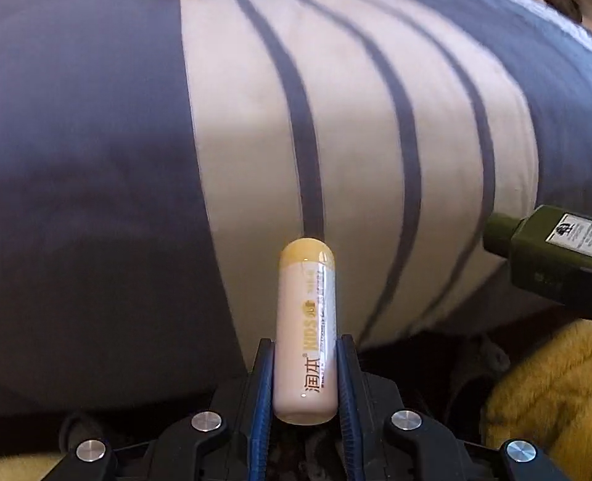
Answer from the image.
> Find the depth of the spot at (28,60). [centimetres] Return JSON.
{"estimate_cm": 17.7}
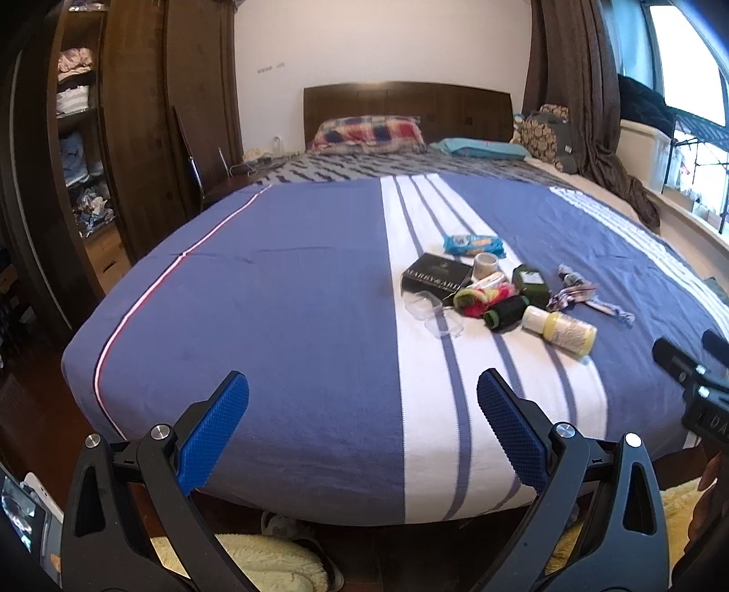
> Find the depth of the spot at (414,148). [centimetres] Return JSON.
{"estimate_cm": 139.3}
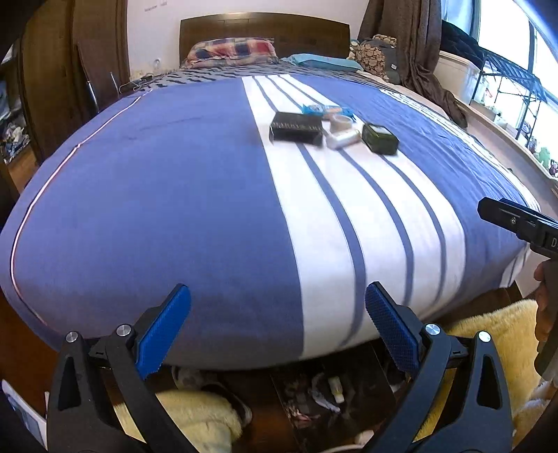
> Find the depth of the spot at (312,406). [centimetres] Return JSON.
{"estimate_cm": 39.8}
